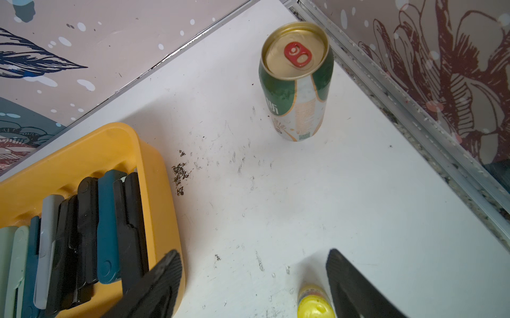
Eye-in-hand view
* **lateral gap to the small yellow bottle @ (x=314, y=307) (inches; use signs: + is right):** +2
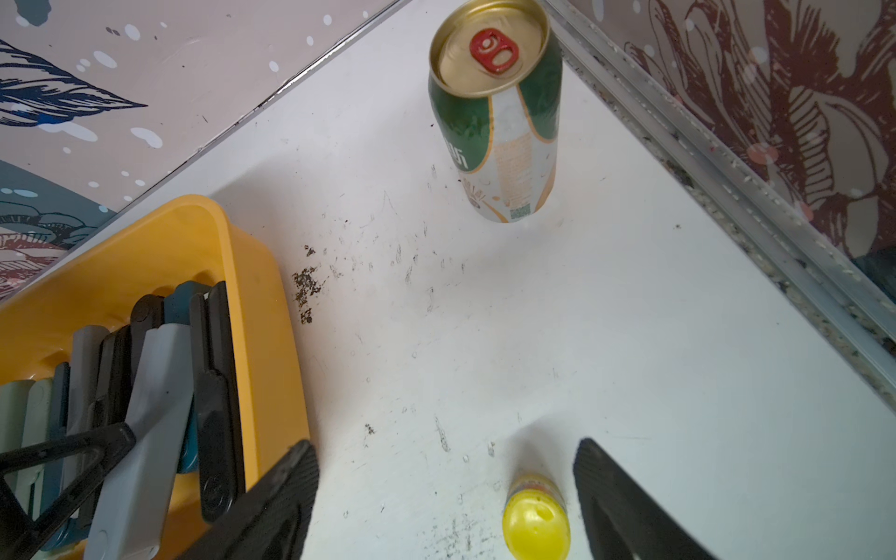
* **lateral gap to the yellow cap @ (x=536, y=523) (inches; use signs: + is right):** +2
